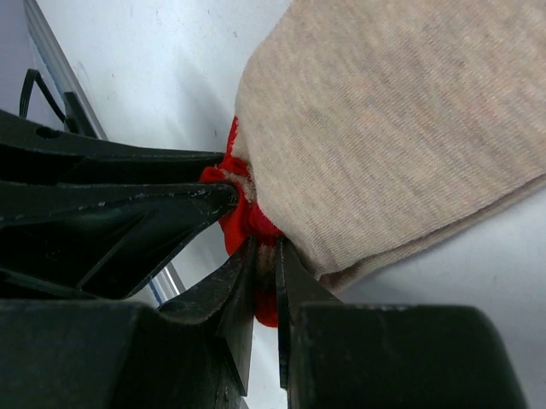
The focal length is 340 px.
Compute the norm of the vector from the spot at x=322, y=120 to the spot at x=472, y=81. Use centimeters.
The distance is about 4.1 centimeters.
What's the distance between the spot at x=383, y=170 and the spot at x=403, y=233? Use centimeters.
It comes to 1.8 centimeters.
Please compare the spot at x=472, y=81 and the spot at x=403, y=233 and say which is nearer to the camera.
It's the spot at x=472, y=81.
Measure how far the spot at x=514, y=217 and the spot at x=60, y=182 are from each other. Use centimeters.
About 16.1 centimeters, straight-line.
The spot at x=516, y=298 — depth? Use centimeters.
The depth is 8.1 centimeters.
Pick the farther one: the spot at x=322, y=120 or the spot at x=60, y=182.
The spot at x=60, y=182, by depth.
Under 4 centimeters from the camera, the spot at x=514, y=217? Return a boolean.
False
